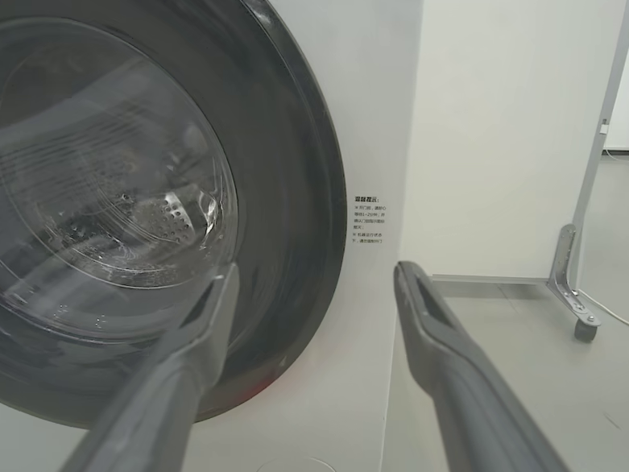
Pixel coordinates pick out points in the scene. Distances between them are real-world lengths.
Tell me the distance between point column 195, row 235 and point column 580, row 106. 912 millimeters
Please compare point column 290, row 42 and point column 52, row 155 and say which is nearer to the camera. point column 290, row 42
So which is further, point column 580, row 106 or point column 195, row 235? point column 580, row 106
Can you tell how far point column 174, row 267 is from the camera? 441 millimeters
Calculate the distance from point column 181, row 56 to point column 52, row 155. 179 millimeters
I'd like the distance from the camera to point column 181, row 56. 325 millimeters
